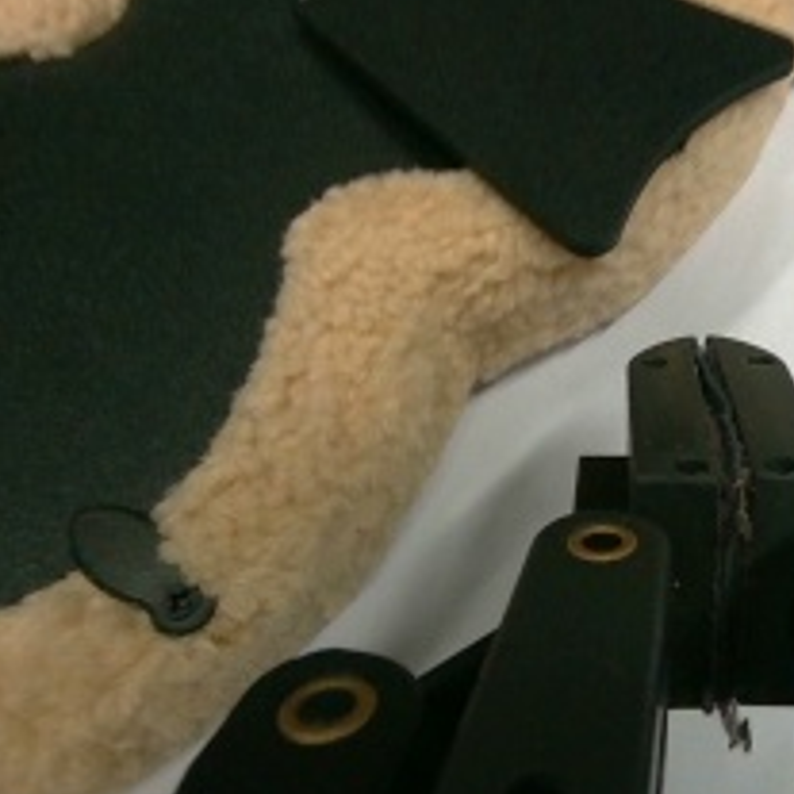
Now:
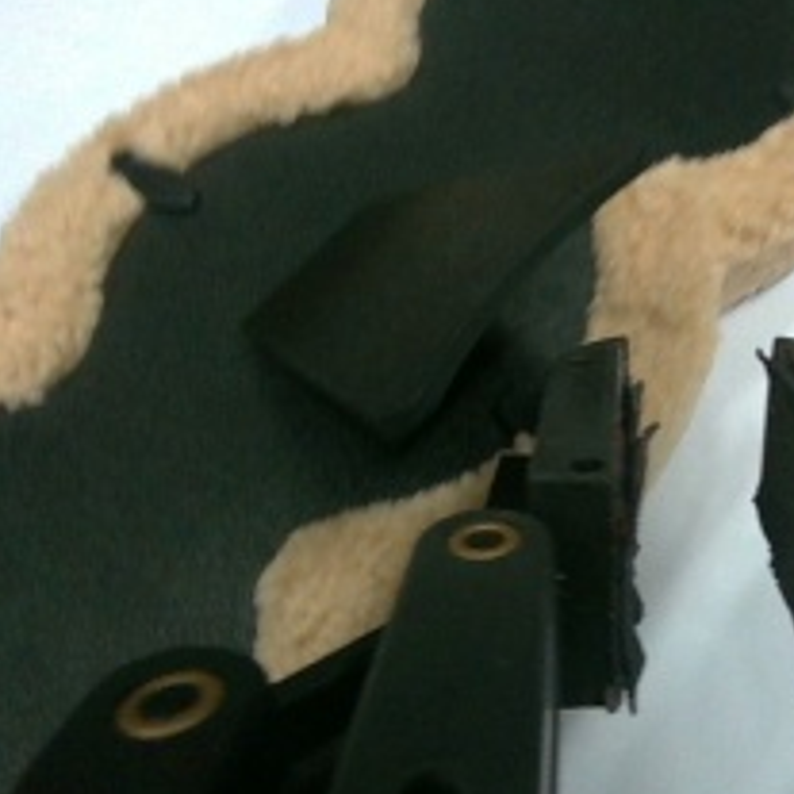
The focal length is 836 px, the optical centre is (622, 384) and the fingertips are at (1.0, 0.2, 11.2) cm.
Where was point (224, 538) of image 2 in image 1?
[256, 192]
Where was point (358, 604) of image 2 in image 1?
[395, 254]
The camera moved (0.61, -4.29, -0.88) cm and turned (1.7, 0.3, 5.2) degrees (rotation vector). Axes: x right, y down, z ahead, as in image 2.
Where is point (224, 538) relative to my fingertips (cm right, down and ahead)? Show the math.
Match in image 1: (256, 192)
Lens distortion: small
With the camera's turn undone = (256, 192) rotated by (-1.7, -0.3, -5.2) degrees = (238, 251)
Parallax in y = 251 - 538 = -287 px
Pixels from centre = 251 - 384 = -133 px
Depth = (focal length * move down - pixels from centre * move ahead) / parallax = (836 * (-4.29) - (-133) * (-0.88)) / (-287) = (-3586.44 - 117.04) / (-287) = -3703.48 / (-287) = 12.9 cm
Right of the camera = (x - centre x) * depth / focal length = (224 - 622) * 12.9 / 836 = -6.1 cm
Down from the camera = (y - centre y) * depth / focal length = (538 - 384) * 12.9 / 836 = 2.4 cm
From the fingertips = (right, down, depth) - fingertips = (-6.1, 2.4, 12.9) - (1.0, 0.2, 11.2) = (-7.1, 2.2, 1.7) cm
Between the fingers? no
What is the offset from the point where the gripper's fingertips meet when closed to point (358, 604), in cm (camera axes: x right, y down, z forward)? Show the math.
Match in image 1: (395, 254)
Lens distortion: small
With the camera's turn undone = (395, 254) rotated by (-1.7, -0.3, -5.2) degrees = (381, 300)
Parallax in y = 300 - 604 = -304 px
Pixels from centre = 300 - 384 = -84 px
Depth = (focal length * move down - pixels from centre * move ahead) / parallax = (836 * (-4.29) - (-84) * (-0.88)) / (-304) = (-3586.44 - 73.92) / (-304) = -3660.36 / (-304) = 12.0 cm
Right of the camera = (x - centre x) * depth / focal length = (358 - 622) * 12.0 / 836 = -3.8 cm
Down from the camera = (y - centre y) * depth / focal length = (604 - 384) * 12.0 / 836 = 3.2 cm
From the fingertips = (right, down, depth) - fingertips = (-3.8, 3.2, 12.0) - (1.0, 0.2, 11.2) = (-4.8, 3.0, 0.8) cm
Between the fingers? no
